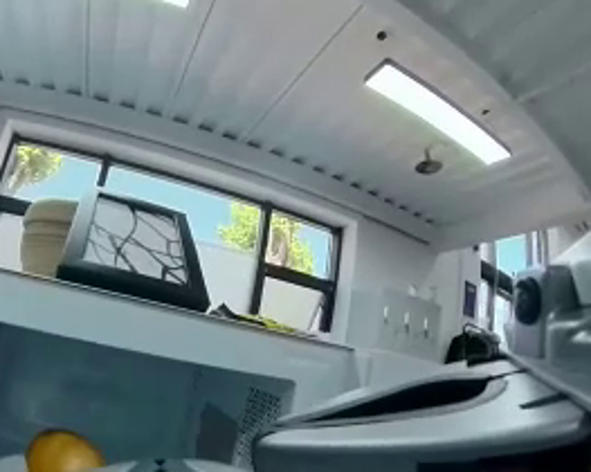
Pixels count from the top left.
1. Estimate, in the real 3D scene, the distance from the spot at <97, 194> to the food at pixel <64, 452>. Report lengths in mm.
248 mm
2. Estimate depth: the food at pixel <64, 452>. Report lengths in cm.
20.2 cm
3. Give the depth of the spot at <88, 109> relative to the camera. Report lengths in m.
2.503 m
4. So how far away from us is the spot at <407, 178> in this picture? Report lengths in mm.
3543 mm
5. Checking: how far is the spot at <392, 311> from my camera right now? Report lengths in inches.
148.7 in
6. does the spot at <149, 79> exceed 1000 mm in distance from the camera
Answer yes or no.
yes
